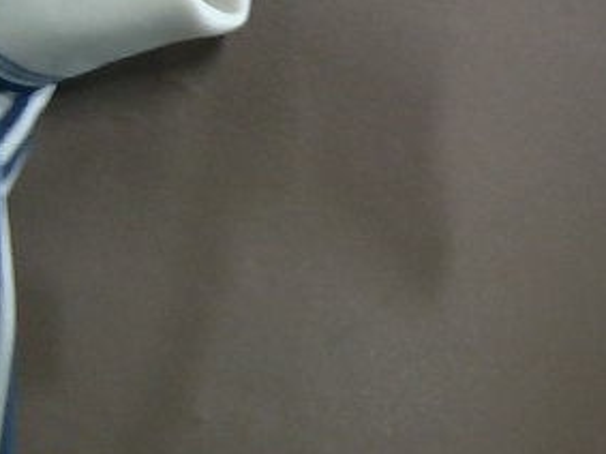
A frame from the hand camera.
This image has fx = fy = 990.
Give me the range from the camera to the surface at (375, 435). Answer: 23.2 centimetres.
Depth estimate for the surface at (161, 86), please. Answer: 20.9 centimetres.
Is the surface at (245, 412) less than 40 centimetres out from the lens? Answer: Yes.
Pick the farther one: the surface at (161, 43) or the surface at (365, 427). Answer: The surface at (365, 427).
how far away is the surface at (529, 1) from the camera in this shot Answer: 21.8 centimetres.
